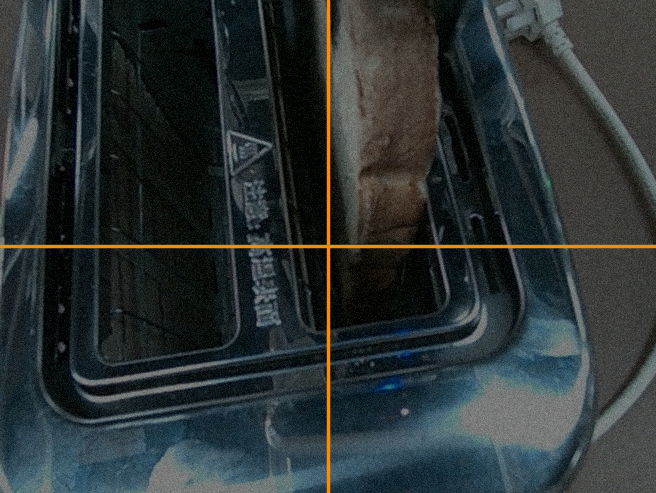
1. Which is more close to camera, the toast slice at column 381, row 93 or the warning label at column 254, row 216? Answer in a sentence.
Comparing the toast slice at column 381, row 93 with the warning label at column 254, row 216, the nearer to the camera is the toast slice.
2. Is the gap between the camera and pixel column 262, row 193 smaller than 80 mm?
no
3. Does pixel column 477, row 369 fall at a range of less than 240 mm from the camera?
yes
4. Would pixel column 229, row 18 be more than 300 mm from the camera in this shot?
no
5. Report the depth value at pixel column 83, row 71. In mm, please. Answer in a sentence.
From the viewpoint of this photo, pixel column 83, row 71 is 172 mm away.
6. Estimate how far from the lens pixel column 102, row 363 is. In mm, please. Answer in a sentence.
The range from the camera to pixel column 102, row 363 is 139 mm.
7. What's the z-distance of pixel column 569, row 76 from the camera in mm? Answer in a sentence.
Pixel column 569, row 76 sits 354 mm from the camera.
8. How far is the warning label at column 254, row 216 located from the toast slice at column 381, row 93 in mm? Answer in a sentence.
A straight line from the warning label at column 254, row 216 to the toast slice at column 381, row 93 would be 49 mm long.
